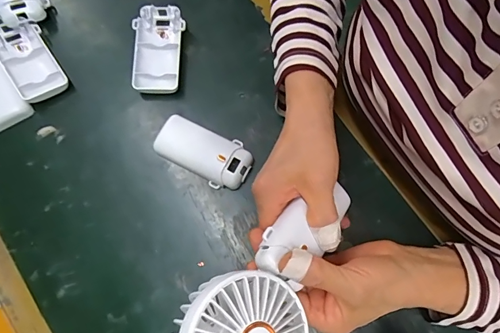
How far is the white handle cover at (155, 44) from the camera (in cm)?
38.5
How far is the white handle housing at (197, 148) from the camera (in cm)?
36.5
